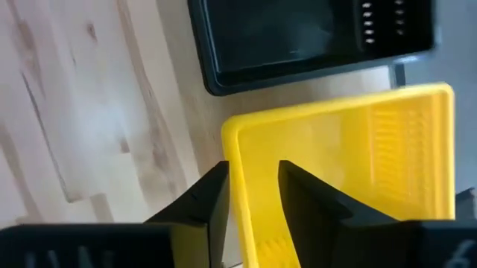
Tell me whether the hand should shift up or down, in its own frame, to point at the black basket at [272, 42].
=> Shift up.
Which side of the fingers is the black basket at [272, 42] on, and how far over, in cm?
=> From here, 4.0cm to the right.
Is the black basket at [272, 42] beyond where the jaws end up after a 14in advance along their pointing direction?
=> no
